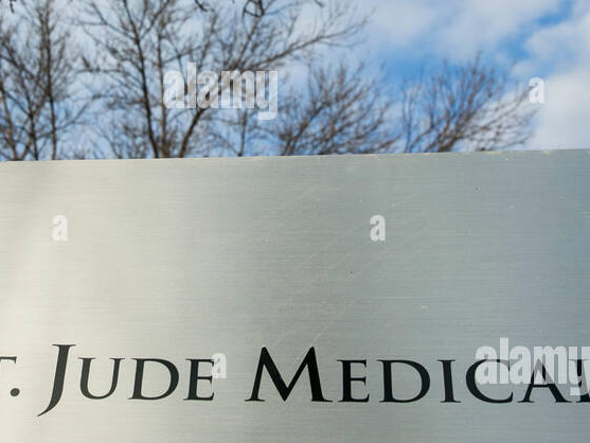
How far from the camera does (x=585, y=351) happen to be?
2.23 meters

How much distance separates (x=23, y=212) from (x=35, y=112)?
8.28 m

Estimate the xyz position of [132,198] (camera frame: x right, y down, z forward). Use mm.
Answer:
(-497, -70, 2403)

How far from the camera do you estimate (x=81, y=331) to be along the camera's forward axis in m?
2.24

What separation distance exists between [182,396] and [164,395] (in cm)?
5

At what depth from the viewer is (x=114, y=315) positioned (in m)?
2.26

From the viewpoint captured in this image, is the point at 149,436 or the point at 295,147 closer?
the point at 149,436

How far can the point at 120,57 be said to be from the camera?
1008 centimetres

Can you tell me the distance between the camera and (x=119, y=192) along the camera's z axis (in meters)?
2.41

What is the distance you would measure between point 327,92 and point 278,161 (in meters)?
8.46

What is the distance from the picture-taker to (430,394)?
218 centimetres

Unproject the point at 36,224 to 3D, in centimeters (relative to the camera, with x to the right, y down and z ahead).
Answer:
(-79, 1, 239)

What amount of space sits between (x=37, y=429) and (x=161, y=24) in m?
8.67

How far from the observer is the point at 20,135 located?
10.1 m

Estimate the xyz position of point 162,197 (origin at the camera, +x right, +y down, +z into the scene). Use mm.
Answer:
(-405, -74, 2403)

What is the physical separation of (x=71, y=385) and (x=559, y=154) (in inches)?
62.1

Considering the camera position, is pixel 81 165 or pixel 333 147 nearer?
pixel 81 165

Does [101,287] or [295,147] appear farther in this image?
[295,147]

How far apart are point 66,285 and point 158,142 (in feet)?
25.2

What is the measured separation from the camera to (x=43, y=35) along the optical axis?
34.0ft

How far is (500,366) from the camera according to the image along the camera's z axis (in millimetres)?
2214
